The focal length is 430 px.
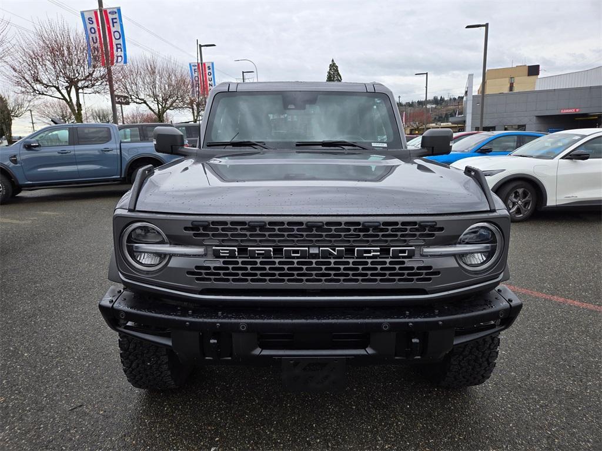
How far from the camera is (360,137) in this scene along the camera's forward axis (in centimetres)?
324

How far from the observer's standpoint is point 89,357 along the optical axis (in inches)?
115

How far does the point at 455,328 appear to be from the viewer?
1.86 m

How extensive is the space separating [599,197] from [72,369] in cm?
769

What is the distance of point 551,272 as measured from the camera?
4680 mm

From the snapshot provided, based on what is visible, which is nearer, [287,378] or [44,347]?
[287,378]

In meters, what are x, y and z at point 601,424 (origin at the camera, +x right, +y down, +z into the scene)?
(1.58, 1.05, 2.25)

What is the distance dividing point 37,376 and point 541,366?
10.7 ft

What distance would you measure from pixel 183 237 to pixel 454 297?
1.23 meters

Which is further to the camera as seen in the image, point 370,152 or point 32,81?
point 32,81

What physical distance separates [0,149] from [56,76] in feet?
38.7

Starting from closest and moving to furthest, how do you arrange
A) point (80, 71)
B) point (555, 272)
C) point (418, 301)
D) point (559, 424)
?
point (418, 301) < point (559, 424) < point (555, 272) < point (80, 71)

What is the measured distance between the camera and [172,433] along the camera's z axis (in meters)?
2.21

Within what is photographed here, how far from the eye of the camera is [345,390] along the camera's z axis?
2557 millimetres

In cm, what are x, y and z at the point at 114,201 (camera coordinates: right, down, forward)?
(-446, -59, 1021)

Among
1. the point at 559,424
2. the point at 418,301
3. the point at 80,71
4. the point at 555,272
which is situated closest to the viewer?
the point at 418,301

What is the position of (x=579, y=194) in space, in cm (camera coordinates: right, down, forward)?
(454, -50, 694)

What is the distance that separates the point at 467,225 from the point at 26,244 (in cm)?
637

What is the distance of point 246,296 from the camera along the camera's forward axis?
6.08 ft

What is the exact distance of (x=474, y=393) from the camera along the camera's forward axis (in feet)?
8.30

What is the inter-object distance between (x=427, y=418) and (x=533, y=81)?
280 feet

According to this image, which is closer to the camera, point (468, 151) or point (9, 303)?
point (9, 303)

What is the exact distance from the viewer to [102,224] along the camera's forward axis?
7445 millimetres
